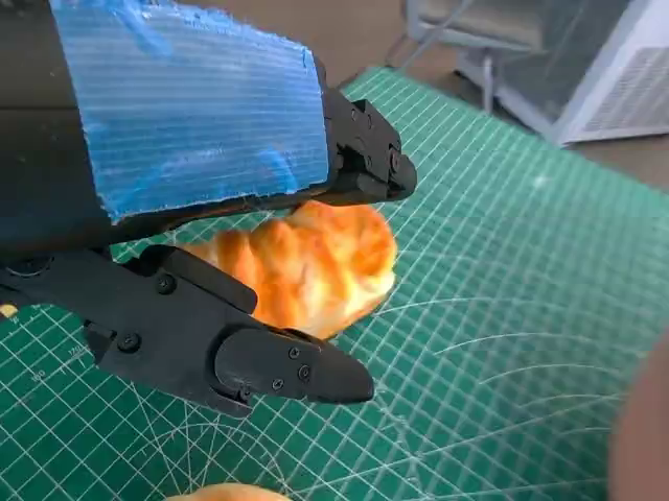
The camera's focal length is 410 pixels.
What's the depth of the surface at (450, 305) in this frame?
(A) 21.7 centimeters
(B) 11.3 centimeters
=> (A)
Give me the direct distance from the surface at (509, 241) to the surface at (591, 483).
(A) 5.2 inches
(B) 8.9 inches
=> (A)
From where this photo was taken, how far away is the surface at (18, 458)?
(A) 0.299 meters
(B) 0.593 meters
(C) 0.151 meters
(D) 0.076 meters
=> (C)
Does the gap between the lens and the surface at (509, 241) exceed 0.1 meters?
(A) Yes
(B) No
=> (A)
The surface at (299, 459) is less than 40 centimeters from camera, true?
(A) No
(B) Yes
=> (B)
